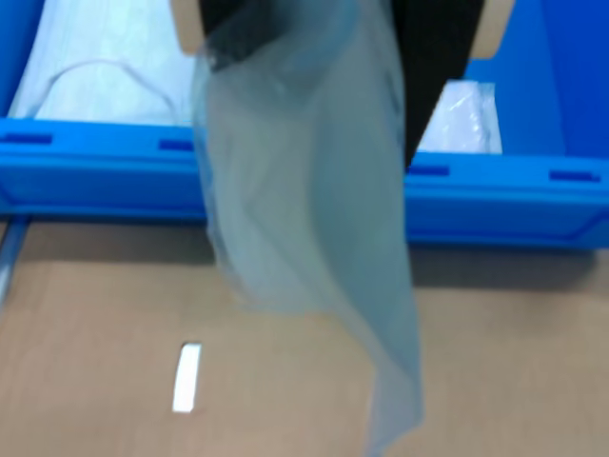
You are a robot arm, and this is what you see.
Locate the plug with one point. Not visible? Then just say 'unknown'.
unknown
100 millimetres — is the bin at (533, 189) closer than that to the camera? Yes or no? Not visible? Then just say 'unknown'.
no
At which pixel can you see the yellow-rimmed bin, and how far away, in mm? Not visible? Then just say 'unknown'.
unknown
